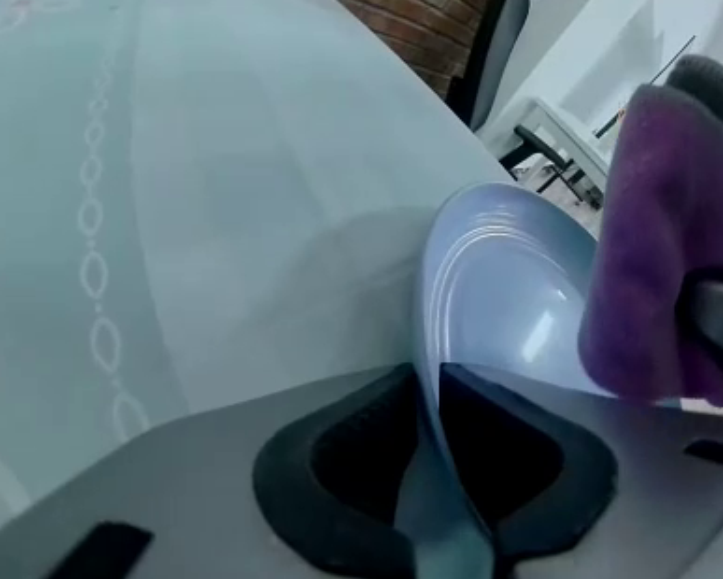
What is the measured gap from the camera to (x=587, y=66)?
66.3cm

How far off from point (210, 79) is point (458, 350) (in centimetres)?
23.4

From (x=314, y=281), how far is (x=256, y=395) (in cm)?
5.3

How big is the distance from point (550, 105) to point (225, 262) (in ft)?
3.736

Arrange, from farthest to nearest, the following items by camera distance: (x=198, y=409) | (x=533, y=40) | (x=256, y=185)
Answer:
(x=533, y=40) → (x=256, y=185) → (x=198, y=409)

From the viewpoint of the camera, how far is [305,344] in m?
0.118

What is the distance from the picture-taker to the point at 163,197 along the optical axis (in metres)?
0.117

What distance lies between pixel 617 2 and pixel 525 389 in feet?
4.132

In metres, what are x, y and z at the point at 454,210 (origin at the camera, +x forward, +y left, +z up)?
(0.142, -0.050, 0.042)

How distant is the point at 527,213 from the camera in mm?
161

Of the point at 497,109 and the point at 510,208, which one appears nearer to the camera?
the point at 510,208

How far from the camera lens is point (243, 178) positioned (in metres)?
0.138

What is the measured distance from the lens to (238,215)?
129 millimetres

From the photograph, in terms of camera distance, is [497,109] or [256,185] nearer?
[256,185]

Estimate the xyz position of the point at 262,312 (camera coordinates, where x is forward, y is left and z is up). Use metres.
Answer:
(0.117, 0.040, -0.010)

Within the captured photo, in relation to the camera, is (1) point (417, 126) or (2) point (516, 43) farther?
(2) point (516, 43)

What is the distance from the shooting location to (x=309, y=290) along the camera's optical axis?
0.128 m

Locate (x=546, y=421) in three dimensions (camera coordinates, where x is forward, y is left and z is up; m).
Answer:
(0.063, -0.045, -0.037)

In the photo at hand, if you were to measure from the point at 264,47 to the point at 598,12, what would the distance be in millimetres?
1074

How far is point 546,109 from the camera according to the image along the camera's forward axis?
71.9 cm

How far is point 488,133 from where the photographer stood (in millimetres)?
842

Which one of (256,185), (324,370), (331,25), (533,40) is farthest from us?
(533,40)

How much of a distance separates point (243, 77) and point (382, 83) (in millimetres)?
149
